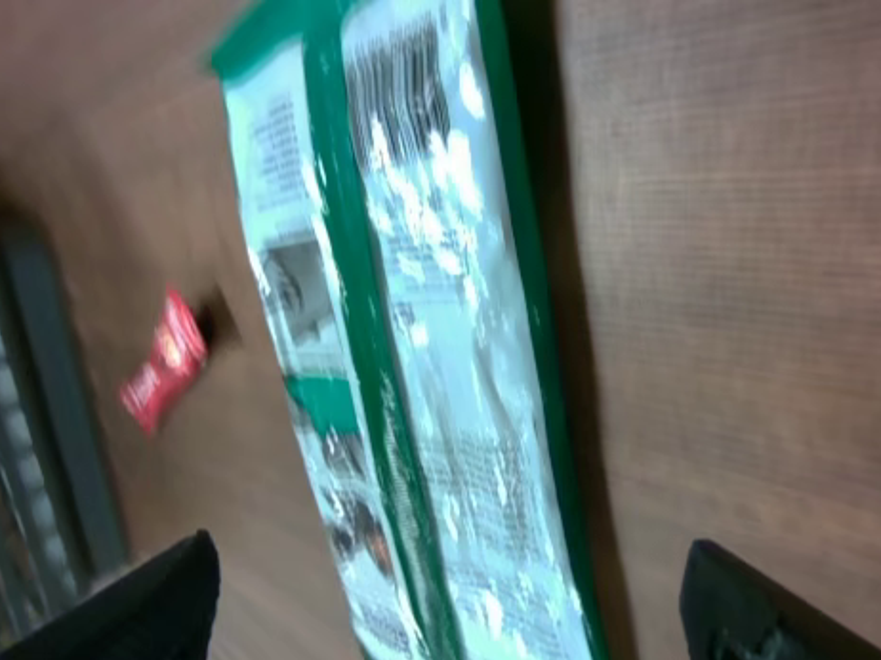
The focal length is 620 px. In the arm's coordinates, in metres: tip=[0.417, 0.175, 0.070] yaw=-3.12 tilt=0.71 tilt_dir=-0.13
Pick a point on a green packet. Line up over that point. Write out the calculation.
Green packet: pixel (368, 88)
Going straight down, the gripper lands at: (661, 405)
Offset right in the image ≈ -0.081 m
Offset up in the image ≈ 0.075 m
Image right, in the arm's axes = (cos(yaw), sin(yaw)) = (cos(-3.12), sin(-3.12)) = (-1.000, -0.022)
Image up, in the arm's axes = (-sin(yaw), cos(yaw)) = (0.022, -1.000)
Move = offset right · image right + offset up · image up = -0.081 · (-1.000, -0.022) + 0.075 · (0.022, -1.000) = (0.083, -0.073) m
Goal = tip + move = (0.417, 0.175) + (0.083, -0.073) = (0.500, 0.102) m
Distance to move = √(0.083² + (-0.073)²) = 0.111 m
Lined up before moving (within 0.02 m)? 0.111 ≥ 0.02, so no
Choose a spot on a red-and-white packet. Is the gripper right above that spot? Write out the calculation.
Red-and-white packet: pixel (170, 371)
Going straight down, the gripper lands at: (661, 405)
Offset right in the image ≈ -0.260 m
Offset up in the image ≈ -0.057 m, after correcting for the viewing angle (in raw pixels, the point is above the landing spot)
Image right, in the arm's axes = (cos(yaw), sin(yaw)) = (cos(-3.12), sin(-3.12)) = (-1.000, -0.022)
Image up, in the arm's axes = (-sin(yaw), cos(yaw)) = (0.022, -1.000)
Move = offset right · image right + offset up · image up = -0.260 · (-1.000, -0.022) + (-0.057) · (0.022, -1.000) = (0.259, 0.063) m
Goal = tip + move = (0.417, 0.175) + (0.259, 0.063) = (0.676, 0.238) m
Distance to move = √(0.259² + 0.063²) = 0.267 m
Lined up (within 0.02 m)? 0.267 ≥ 0.02, so no
